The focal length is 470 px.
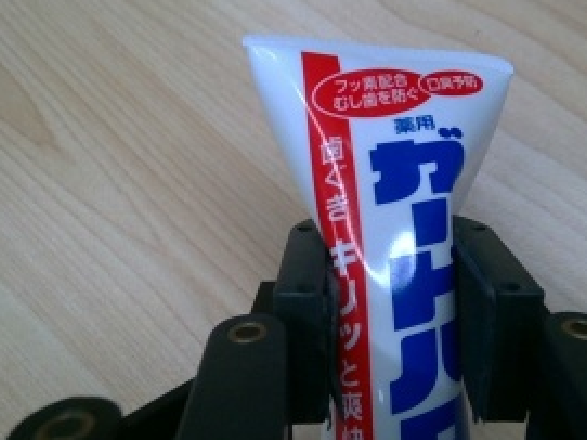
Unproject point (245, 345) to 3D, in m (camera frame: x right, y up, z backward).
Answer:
(-0.006, -0.017, -0.066)

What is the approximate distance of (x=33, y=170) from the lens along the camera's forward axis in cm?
16.1

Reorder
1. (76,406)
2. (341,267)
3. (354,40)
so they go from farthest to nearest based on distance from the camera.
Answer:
1. (354,40)
2. (341,267)
3. (76,406)

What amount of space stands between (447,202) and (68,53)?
14.6cm

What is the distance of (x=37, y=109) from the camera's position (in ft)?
0.545

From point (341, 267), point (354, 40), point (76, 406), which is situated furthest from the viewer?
point (354, 40)

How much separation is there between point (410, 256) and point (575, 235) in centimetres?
8.1

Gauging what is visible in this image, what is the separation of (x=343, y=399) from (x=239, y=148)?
0.306 feet

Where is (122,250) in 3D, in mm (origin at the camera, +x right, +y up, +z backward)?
(-51, -9, -150)

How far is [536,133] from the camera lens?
13.8 cm

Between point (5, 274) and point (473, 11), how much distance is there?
17.0 centimetres

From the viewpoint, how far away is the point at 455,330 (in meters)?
0.080

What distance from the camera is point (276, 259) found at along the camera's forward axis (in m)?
0.142

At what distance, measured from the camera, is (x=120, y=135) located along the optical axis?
0.522 ft

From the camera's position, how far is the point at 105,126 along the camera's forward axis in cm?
16.1

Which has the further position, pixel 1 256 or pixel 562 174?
pixel 1 256

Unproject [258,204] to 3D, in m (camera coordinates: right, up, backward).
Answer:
(-0.010, 0.005, -0.147)

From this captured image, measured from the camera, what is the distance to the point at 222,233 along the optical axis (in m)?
0.146

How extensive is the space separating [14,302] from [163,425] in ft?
0.355

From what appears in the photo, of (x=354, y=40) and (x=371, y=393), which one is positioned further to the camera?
(x=354, y=40)

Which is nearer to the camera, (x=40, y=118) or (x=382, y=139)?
(x=382, y=139)

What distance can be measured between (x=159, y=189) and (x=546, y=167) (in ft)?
0.394

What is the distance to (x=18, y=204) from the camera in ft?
0.521
